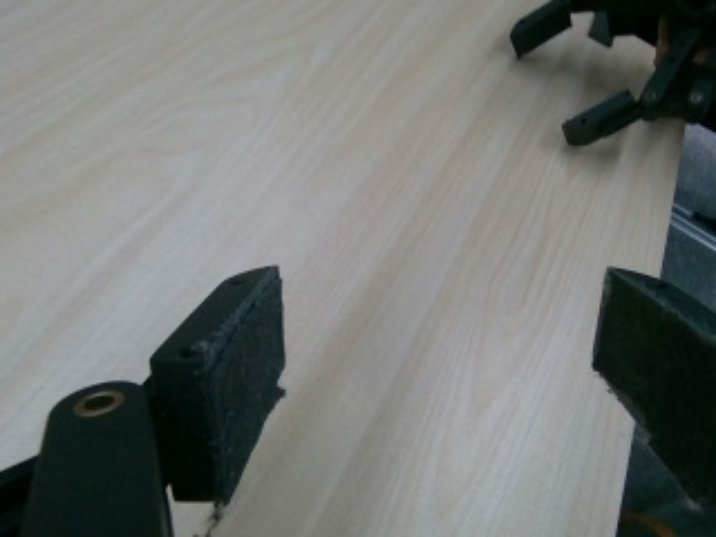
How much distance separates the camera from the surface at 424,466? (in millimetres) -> 182 mm.
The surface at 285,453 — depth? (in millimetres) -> 175 mm.
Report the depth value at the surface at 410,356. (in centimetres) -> 20.3 cm.
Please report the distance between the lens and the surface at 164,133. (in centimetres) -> 23.3 cm.
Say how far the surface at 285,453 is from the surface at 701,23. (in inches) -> 12.0 in.
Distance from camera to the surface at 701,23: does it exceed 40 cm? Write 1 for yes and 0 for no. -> 0
